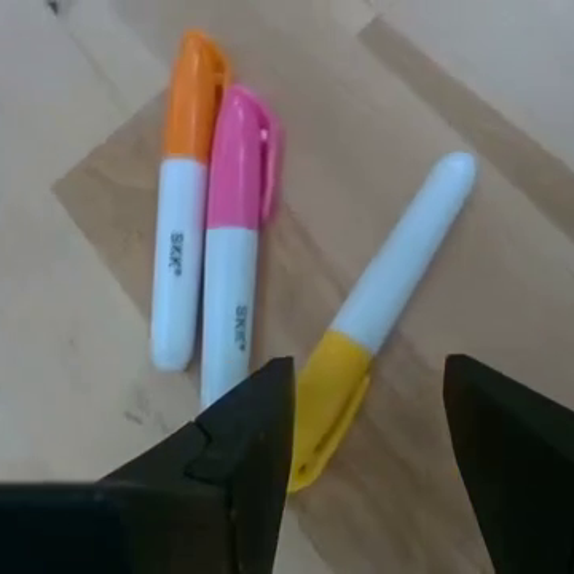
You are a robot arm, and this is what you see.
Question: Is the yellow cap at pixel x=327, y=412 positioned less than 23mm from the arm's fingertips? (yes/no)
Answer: yes

